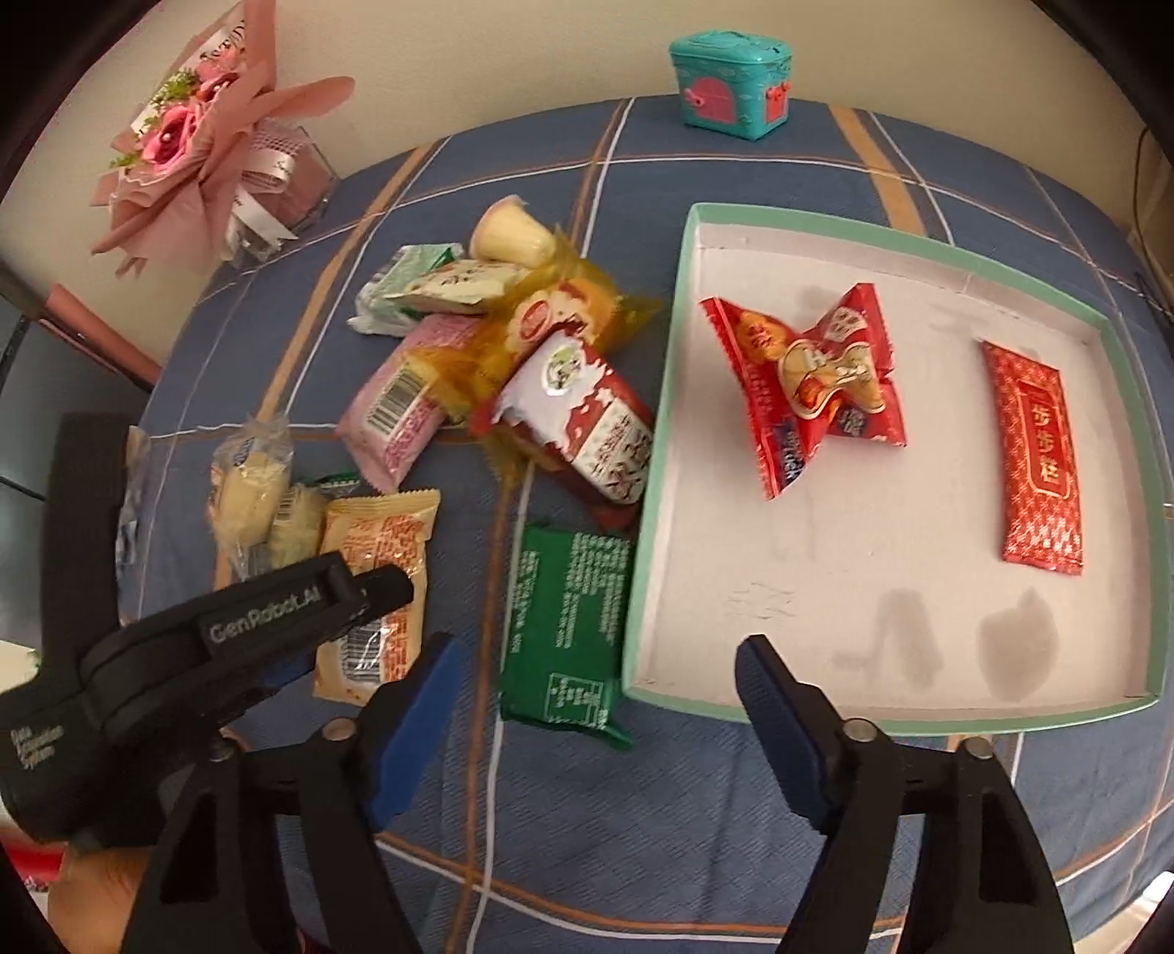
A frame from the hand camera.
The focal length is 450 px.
Poking the beige packet at (373, 531) so it moves toward the image's vertical centre line: left or right side? Format: JSON
Answer: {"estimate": "left"}
After a horizontal mirror of the image, is the beige packet at (373, 531) found to the right or left of the green packet at (577, 700)? Format: JSON
Answer: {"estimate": "right"}
Which way, left or right, should you tell someone standing in front of the camera and facing it to turn so the shallow teal-rimmed tray at (923, 654) is straight ahead? Format: JSON
Answer: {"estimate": "left"}
